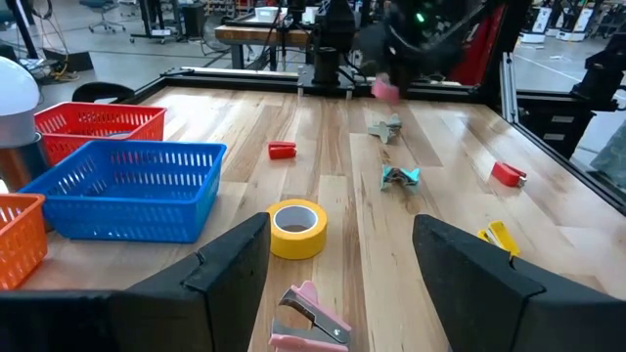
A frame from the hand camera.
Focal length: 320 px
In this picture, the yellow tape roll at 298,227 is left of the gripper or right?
Left

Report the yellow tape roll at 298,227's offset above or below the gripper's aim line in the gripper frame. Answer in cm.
10.0 centimetres down

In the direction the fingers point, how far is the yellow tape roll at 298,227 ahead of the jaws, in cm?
18.9 centimetres

